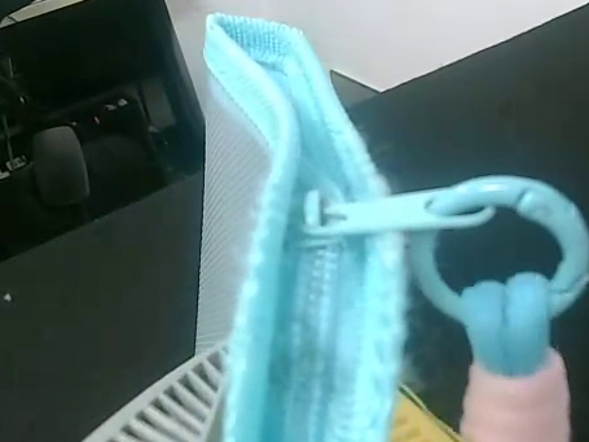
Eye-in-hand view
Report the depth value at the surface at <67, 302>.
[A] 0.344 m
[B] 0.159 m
[A]
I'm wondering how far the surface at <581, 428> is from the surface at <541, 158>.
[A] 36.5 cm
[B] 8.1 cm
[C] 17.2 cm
[C]
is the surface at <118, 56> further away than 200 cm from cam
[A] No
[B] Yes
[A]
